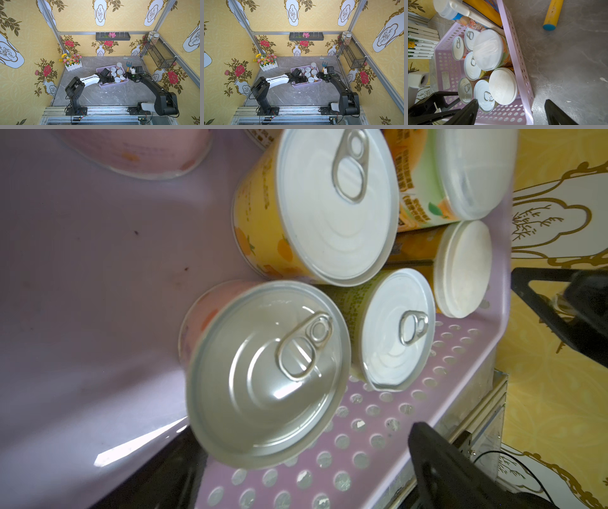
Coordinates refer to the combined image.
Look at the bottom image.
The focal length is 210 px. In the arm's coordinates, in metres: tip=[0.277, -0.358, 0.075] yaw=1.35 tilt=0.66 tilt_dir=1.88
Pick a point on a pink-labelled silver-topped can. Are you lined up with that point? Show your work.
Pink-labelled silver-topped can: pixel (266, 372)
Going straight down, the gripper lands at: (300, 427)
Error right in the picture ~ -0.016 m
Error up in the picture ~ 0.029 m
Picture right, in the arm's axes = (cos(yaw), sin(yaw)) = (cos(1.35), sin(1.35)) = (0.219, 0.976)
Picture up, in the arm's axes = (-sin(yaw), cos(yaw)) = (-0.976, 0.219)
Move = error right * picture right + error up * picture up = -0.016 * (0.219, 0.976) + 0.029 * (-0.976, 0.219) = (-0.032, -0.009) m
Goal = tip + move = (0.277, -0.358) + (-0.032, -0.009) = (0.245, -0.367) m
Distance to move = sqrt((-0.032)**2 + (-0.009)**2) = 0.033 m
Lined up (within 0.02 m)? 0.033 >= 0.02, so no
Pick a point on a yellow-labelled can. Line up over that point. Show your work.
Yellow-labelled can: pixel (395, 330)
Going straight down, the gripper lands at: (300, 427)
Error right in the picture ~ 0.070 m
Error up in the picture ~ 0.035 m
Picture right, in the arm's axes = (cos(yaw), sin(yaw)) = (cos(1.35), sin(1.35)) = (0.219, 0.976)
Picture up, in the arm's axes = (-sin(yaw), cos(yaw)) = (-0.976, 0.219)
Move = error right * picture right + error up * picture up = 0.070 * (0.219, 0.976) + 0.035 * (-0.976, 0.219) = (-0.019, 0.076) m
Goal = tip + move = (0.277, -0.358) + (-0.019, 0.076) = (0.258, -0.282) m
Distance to move = sqrt((-0.019)**2 + 0.076**2) = 0.078 m
Lined up before the move (within 0.02 m)? 0.078 >= 0.02, so no
